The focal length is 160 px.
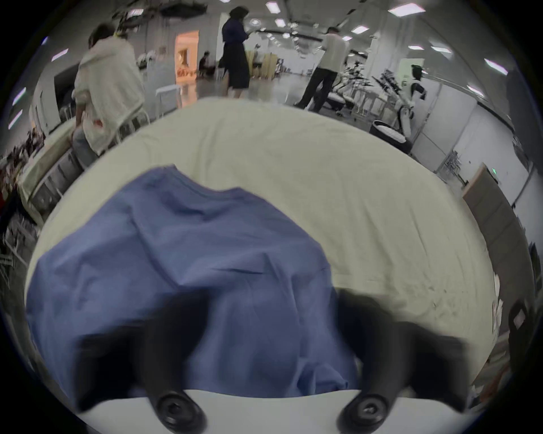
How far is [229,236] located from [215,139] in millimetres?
293

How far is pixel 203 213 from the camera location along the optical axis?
0.530ft

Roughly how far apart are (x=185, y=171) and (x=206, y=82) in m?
5.824

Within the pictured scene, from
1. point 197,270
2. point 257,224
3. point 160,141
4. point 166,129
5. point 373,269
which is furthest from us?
point 166,129

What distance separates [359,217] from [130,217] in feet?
1.160

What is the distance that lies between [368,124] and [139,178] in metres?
4.176

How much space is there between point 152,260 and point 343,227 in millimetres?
249

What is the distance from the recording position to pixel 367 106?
3014mm

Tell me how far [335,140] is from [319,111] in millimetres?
2753

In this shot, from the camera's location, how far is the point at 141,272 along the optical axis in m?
0.115

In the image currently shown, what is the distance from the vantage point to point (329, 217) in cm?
23.9

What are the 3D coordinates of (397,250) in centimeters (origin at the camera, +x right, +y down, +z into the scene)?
(21.8, 5.8, 22.0)

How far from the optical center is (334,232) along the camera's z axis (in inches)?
8.76

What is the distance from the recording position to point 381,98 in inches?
86.70

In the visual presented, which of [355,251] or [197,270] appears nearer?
[197,270]

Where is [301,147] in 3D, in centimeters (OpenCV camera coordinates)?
(7.5, -17.4, 37.1)

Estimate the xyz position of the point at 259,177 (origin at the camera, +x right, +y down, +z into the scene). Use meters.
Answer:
(-0.021, -0.070, 0.270)

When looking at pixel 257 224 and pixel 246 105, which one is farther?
pixel 246 105

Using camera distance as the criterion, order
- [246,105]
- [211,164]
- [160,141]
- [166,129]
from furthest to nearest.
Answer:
[246,105] → [166,129] → [160,141] → [211,164]

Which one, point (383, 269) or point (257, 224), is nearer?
point (257, 224)

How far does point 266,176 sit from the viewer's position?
0.901ft

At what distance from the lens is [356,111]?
11.335 ft

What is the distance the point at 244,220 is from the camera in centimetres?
16.4
